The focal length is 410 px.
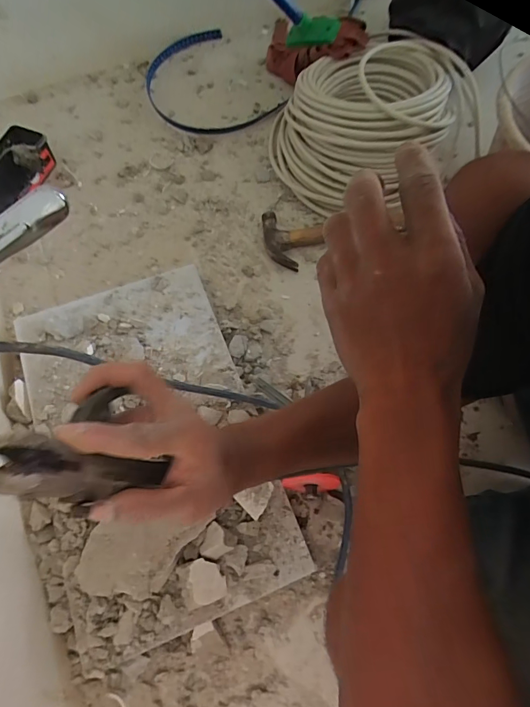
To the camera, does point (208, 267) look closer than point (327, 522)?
No

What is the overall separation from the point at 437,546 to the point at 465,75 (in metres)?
0.898

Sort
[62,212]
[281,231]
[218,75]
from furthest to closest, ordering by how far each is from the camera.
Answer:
[218,75], [281,231], [62,212]

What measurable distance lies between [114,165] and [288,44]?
418 millimetres

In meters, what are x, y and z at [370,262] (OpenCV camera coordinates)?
(0.053, -0.045, 0.204)

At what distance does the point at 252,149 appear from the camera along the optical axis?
79.5 centimetres

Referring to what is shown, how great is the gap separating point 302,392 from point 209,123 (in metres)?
0.593

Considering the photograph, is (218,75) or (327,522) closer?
(327,522)

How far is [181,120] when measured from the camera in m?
0.831

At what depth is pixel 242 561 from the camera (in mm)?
519

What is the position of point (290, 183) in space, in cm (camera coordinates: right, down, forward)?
(4.6, -31.1, 75.0)

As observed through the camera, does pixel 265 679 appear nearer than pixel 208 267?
Yes

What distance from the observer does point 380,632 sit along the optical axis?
19.5 cm

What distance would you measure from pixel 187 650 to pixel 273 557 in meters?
0.163

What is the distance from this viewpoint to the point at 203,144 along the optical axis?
0.791m

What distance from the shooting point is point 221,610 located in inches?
20.02

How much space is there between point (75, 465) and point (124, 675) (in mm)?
460

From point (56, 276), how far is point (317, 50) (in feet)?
2.031

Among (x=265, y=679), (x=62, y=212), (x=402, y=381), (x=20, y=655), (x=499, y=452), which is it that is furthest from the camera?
(x=499, y=452)

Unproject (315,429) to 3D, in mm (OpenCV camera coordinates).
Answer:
(44, 66, 357)

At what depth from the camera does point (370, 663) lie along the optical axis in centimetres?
19.3

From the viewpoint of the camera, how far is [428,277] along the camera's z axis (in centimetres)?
19.6

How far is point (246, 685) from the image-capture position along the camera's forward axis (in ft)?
1.689
